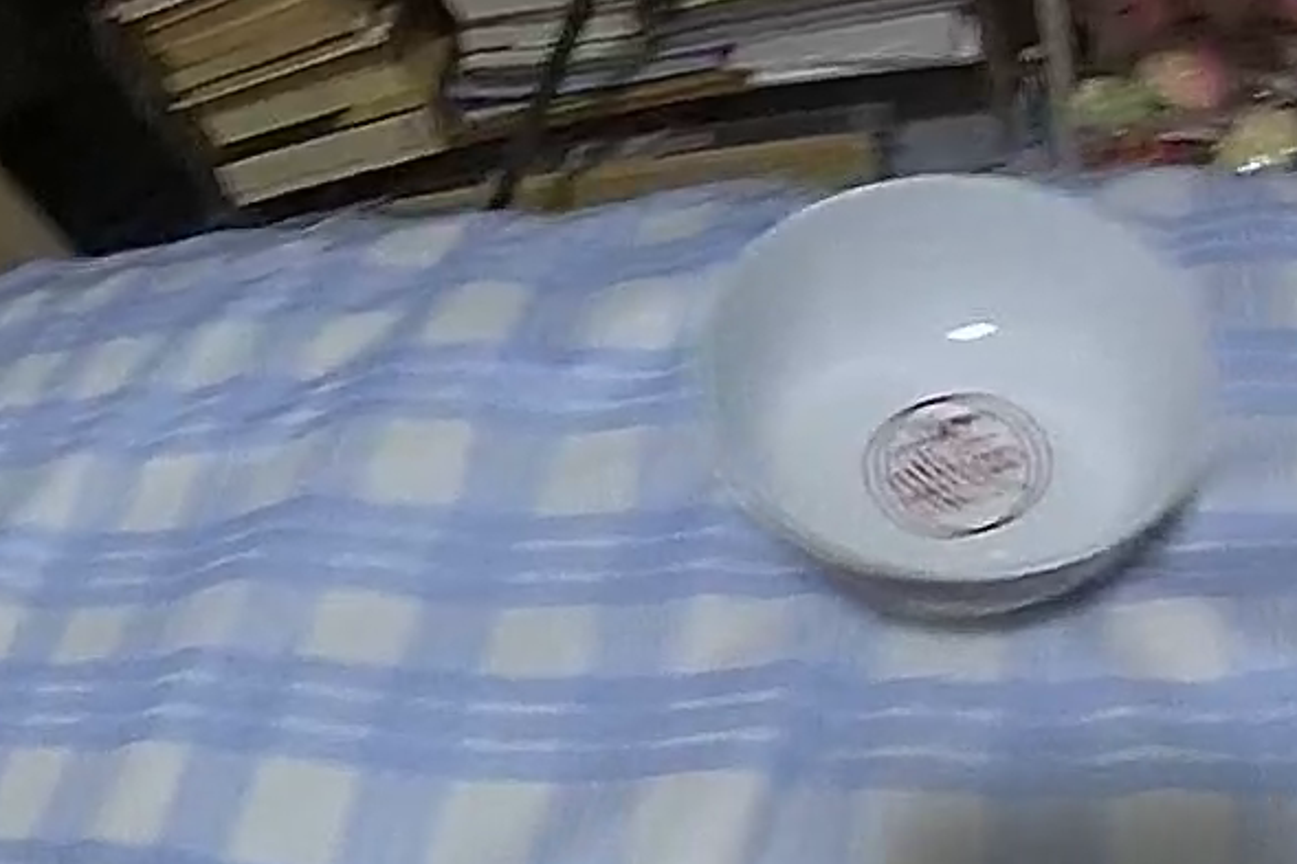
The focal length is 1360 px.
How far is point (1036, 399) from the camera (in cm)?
32.5
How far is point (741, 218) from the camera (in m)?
0.413
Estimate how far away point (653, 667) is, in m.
0.319
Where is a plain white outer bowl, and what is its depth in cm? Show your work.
Location: (955, 381)
Opposite edges: (706, 394), (1214, 394)
Size in pixels = 1214 - 706 = 508 px
Real size ≈ 11.2 cm
Depth = focal length · real size / size in pixels = 1360 · 11.2 / 508 = 30.0 cm
